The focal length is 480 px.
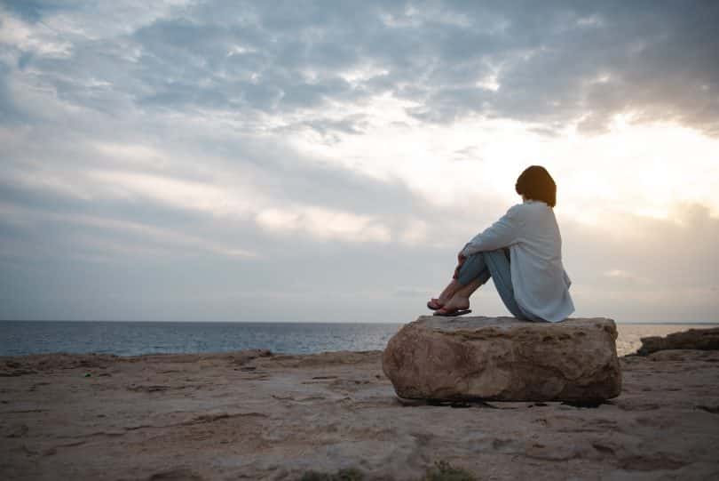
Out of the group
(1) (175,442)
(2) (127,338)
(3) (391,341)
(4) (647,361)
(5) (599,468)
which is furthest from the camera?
(2) (127,338)

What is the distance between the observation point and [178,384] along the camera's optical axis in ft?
20.7

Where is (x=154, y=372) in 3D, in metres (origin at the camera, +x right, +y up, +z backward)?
(-3.32, -2.14, -7.75)

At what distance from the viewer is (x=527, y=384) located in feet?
14.6

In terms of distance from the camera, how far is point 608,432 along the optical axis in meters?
3.33

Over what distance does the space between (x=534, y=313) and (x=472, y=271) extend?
2.63ft

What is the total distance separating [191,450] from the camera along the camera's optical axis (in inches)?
127

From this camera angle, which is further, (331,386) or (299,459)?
(331,386)

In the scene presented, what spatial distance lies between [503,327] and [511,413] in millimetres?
825

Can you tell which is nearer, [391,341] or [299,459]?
[299,459]

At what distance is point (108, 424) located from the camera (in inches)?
150

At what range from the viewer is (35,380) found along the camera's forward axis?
6.52 metres

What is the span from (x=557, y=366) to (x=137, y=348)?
137 feet

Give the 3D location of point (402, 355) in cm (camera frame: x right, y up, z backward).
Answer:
(43, -113, -474)

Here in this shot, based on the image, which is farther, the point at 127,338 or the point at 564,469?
the point at 127,338

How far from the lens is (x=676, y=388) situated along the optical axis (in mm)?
5320

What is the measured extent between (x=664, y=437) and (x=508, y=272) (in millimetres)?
2158

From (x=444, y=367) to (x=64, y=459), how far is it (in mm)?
3057

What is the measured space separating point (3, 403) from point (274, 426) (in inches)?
124

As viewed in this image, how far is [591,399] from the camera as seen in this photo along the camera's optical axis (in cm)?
447

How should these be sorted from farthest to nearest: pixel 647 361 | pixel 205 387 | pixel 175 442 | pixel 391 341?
pixel 647 361 > pixel 205 387 > pixel 391 341 > pixel 175 442

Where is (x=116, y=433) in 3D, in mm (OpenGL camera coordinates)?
(-1807, -1434, -3568)

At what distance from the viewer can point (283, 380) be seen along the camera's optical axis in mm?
6652
